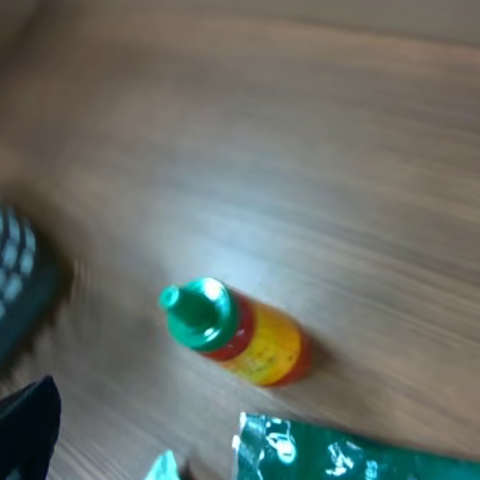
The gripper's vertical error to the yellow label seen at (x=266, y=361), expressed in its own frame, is 0.12 metres down.
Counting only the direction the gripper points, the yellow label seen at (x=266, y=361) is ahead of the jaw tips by 0.16 metres.
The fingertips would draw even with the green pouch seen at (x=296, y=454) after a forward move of 0.16 metres.
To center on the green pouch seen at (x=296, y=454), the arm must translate right.
